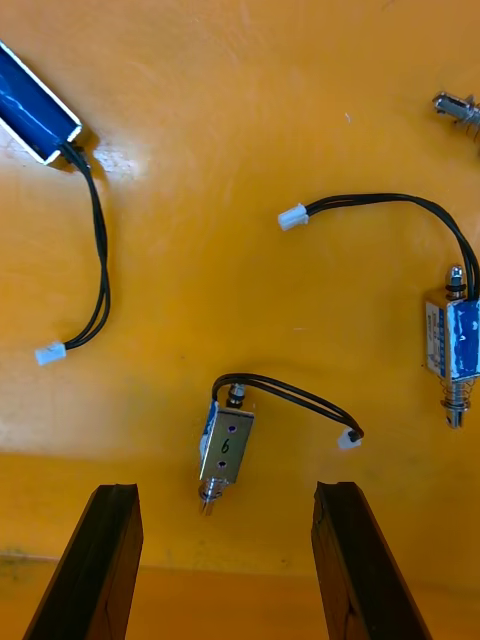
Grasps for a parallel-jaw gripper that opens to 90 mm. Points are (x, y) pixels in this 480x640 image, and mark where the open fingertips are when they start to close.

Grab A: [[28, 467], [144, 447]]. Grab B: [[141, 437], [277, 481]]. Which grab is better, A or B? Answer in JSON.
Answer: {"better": "B", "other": "misses"}

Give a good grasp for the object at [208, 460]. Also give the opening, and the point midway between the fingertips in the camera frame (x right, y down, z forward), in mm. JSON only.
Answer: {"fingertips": [[170, 443], [267, 454]], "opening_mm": 37, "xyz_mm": [-4, 52, 148]}

